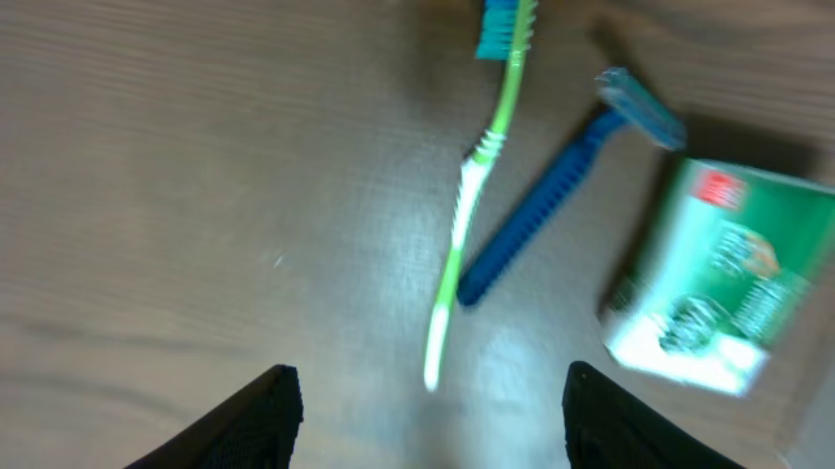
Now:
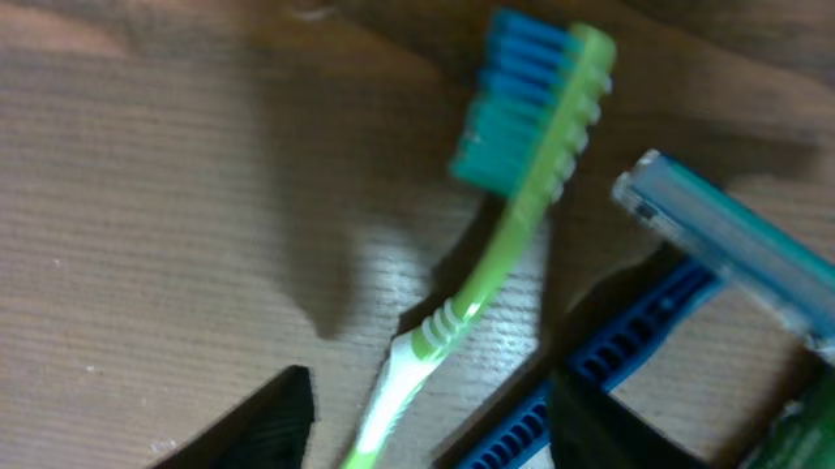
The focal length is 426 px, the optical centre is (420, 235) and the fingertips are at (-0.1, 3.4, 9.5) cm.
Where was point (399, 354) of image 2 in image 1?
[467, 167]
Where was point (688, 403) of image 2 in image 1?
[604, 215]
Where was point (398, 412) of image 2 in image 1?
[473, 202]
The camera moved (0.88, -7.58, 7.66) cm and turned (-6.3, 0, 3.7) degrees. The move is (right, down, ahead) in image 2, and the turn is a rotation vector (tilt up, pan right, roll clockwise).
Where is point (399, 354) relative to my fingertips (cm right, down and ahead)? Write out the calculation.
Match in image 1: (467, 167)
Lens distortion: small
Without the rotation = (467, 167) rotated by (6.3, 0, -3.7) degrees = (462, 115)
Shift in y = 115 - 354 = -239 px
Pixels from centre = 115 - 235 = -120 px
Depth = (focal length · move down - pixels from centre · move ahead) / shift = (426 · (-7.58) - (-120) · 7.66) / (-239) = (-3229.08 - (-919.2)) / (-239) = -2309.88 / (-239) = 9.7 cm
Right of the camera = (x - centre x) · depth / focal length = (399 - 420) · 9.7 / 426 = -0.5 cm
Down from the camera = (y - centre y) · depth / focal length = (354 - 235) · 9.7 / 426 = 2.7 cm
Offset = (right, down, depth) - fingertips = (-0.5, 2.7, 9.7) - (-0.1, 3.4, 9.5) = (-0.4, -0.7, 0.2) cm
Between the fingers? yes
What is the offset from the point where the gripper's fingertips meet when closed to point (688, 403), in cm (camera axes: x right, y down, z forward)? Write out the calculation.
Match in image 1: (604, 215)
Lens distortion: small
Without the rotation = (604, 215) rotated by (6.3, 0, -3.7) degrees = (603, 156)
Shift in y = 156 - 403 = -247 px
Pixels from centre = 156 - 235 = -79 px
Depth = (focal length · move down - pixels from centre · move ahead) / shift = (426 · (-7.58) - (-79) · 7.66) / (-247) = (-3229.08 - (-605.14)) / (-247) = -2623.94 / (-247) = 10.6 cm
Right of the camera = (x - centre x) · depth / focal length = (688 - 420) · 10.6 / 426 = 6.7 cm
Down from the camera = (y - centre y) · depth / focal length = (403 - 235) · 10.6 / 426 = 4.2 cm
Offset = (right, down, depth) - fingertips = (6.7, 4.2, 10.6) - (-0.1, 3.4, 9.5) = (6.8, 0.8, 1.1) cm
Between the fingers? no
